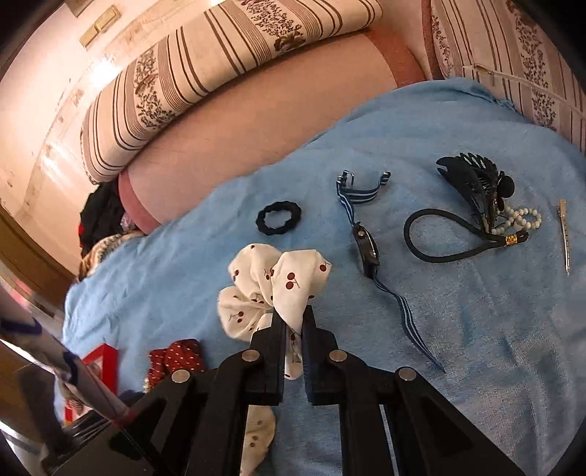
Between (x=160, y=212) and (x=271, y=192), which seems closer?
(x=271, y=192)

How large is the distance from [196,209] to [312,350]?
0.404 meters

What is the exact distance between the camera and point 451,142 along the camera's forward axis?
20.2 centimetres

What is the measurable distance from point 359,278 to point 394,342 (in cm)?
6.2

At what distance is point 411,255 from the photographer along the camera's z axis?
15.7cm

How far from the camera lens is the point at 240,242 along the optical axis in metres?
0.270

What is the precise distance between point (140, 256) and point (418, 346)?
1.683ft

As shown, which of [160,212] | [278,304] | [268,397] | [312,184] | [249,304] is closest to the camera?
[268,397]

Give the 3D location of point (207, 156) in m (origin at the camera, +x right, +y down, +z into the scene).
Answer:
(-0.164, -0.194, 0.401)

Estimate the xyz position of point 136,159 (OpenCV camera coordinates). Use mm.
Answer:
(-352, -216, 398)

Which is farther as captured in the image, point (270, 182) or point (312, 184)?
point (270, 182)

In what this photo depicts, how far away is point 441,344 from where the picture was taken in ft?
0.383

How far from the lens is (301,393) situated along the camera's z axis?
0.147 m

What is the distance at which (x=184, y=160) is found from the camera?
1.315ft

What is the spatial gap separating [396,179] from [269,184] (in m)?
0.190

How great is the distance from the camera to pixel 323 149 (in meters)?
0.326

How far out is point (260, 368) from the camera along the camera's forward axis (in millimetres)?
74

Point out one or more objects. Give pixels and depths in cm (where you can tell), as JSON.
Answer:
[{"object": "metal clip", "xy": [566, 238]}, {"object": "black hair tie", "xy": [278, 218]}, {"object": "white cherry-print scrunchie", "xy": [275, 289], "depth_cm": 11.4}, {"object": "blue striped watch", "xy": [366, 249], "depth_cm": 16.0}]
